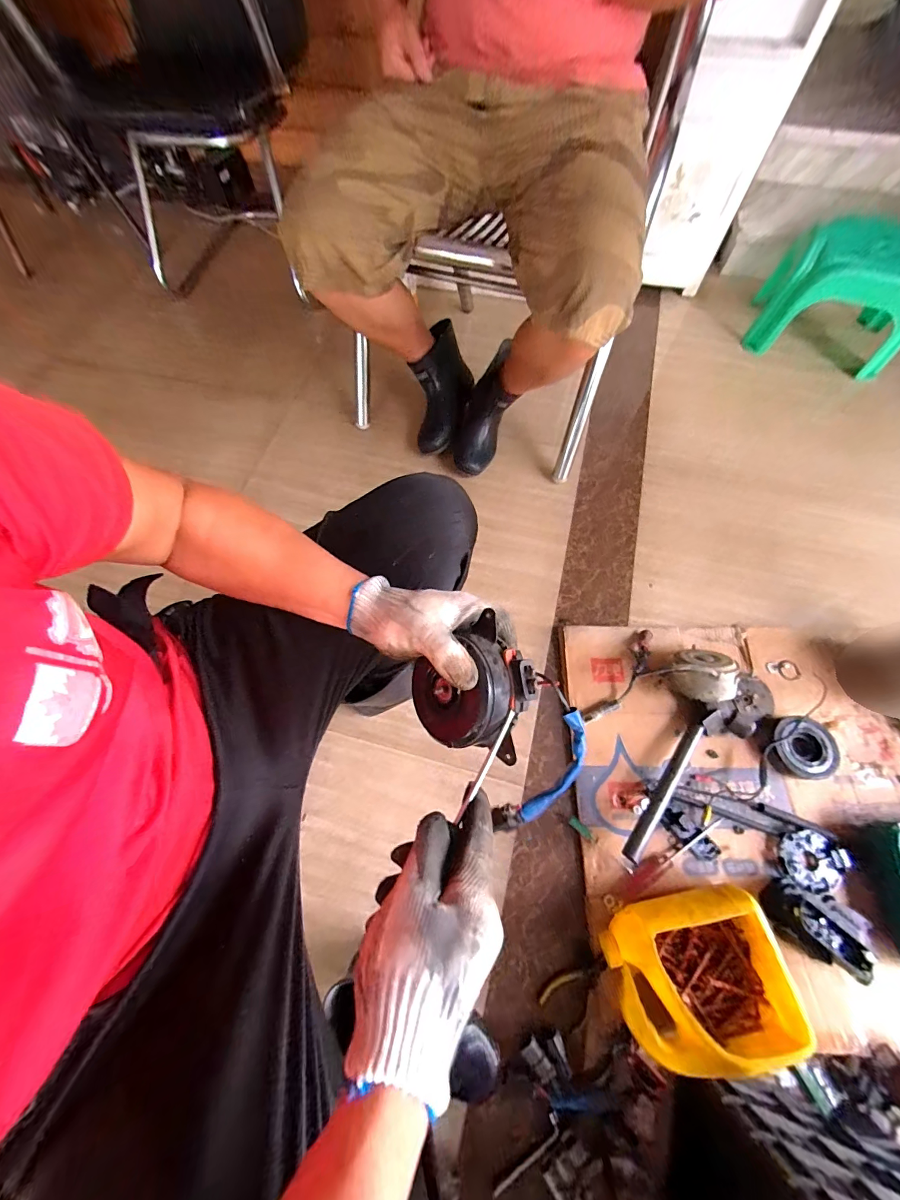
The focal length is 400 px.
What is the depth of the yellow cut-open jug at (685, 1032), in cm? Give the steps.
Edge pixels: (671, 893), (741, 1079)
Physical span ≈ 27.7 cm
Span in pixels = √((741 - 671)² + (1079 - 893)²) = 199 px
Distance from the camera = focal length × physical span / span in pixels = 400 × 27.7 / 199 = 55.7 cm
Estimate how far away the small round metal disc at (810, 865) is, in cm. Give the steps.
Edge pixels: (777, 862), (853, 862)
Physical span ≈ 12.2 cm
Span in pixels = 853 - 777 = 76 px
Distance from the camera = focal length × physical span / span in pixels = 400 × 12.2 / 76 = 64.2 cm
